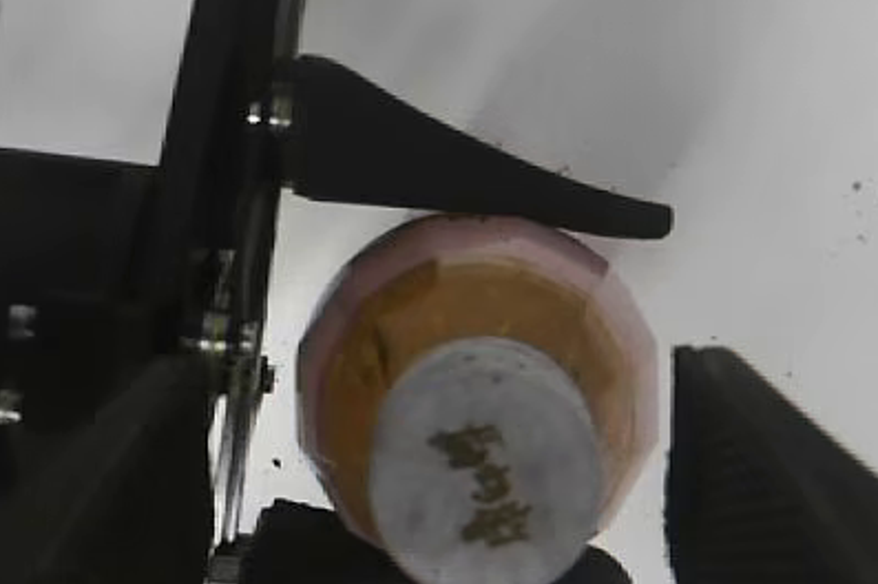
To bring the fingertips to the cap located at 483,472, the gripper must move 0.5 centimetres right, 0.7 centimetres down and 0.3 centimetres forward.
